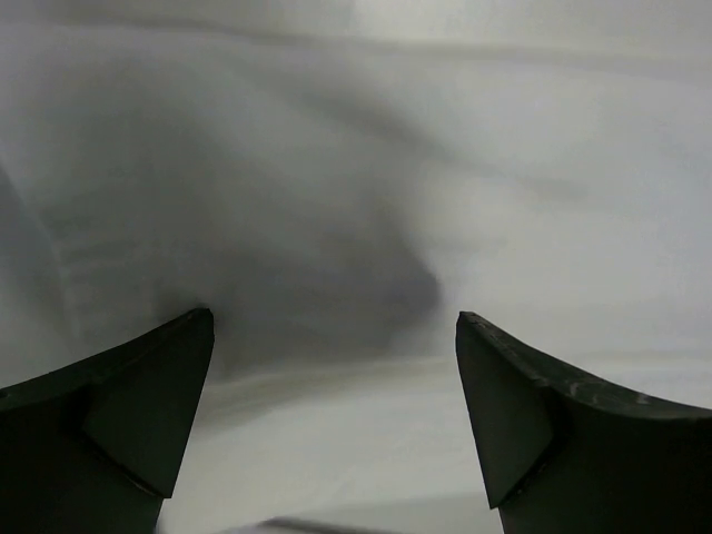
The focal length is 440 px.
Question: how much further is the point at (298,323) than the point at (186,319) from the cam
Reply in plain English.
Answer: The front-to-back separation from the point at (186,319) back to the point at (298,323) is 1.2 inches.

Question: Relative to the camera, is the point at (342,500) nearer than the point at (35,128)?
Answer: no

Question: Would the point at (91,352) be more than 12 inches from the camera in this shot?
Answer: no

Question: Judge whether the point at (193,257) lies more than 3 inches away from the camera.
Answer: yes

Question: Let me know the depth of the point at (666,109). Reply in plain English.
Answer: Along the camera's viewing axis, the point at (666,109) is 5.4 inches out.

